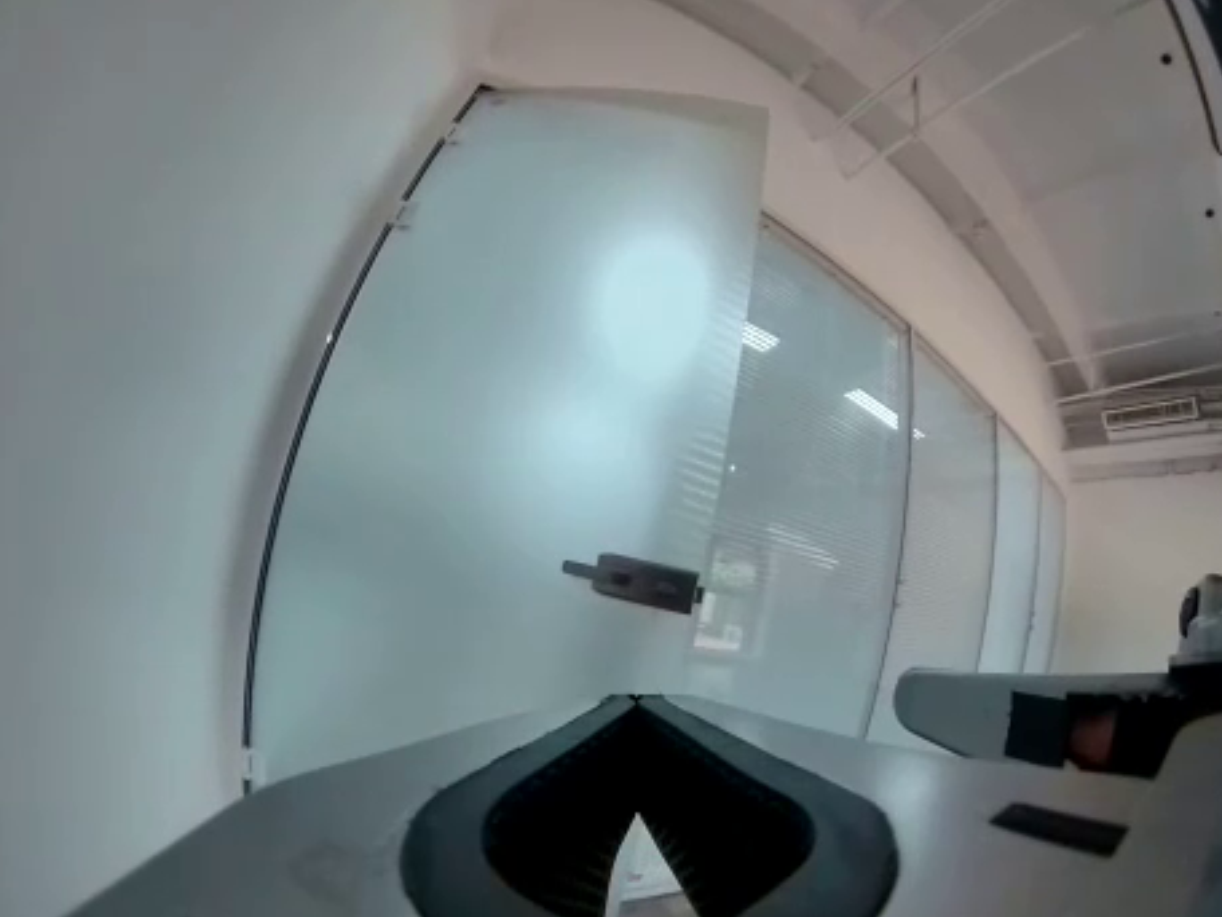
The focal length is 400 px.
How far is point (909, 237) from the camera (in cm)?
167.4
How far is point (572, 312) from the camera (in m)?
0.76
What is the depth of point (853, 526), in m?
1.35
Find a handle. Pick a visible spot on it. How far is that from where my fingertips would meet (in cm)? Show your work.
Where the fingertips would meet: at (653, 687), depth ≈ 11.0 cm
Handle: at (639, 585), depth ≈ 66.2 cm
Ahead = object depth − fingertip depth = 66.2 − 11.0 = 55.2 cm
Right of the fingertips ≈ 1.4 cm
Down from the fingertips ≈ 8.8 cm
Distance = √(ahead² + right² + down²) = √(55.2² + 1.4² + 8.8²) = 55.9 cm
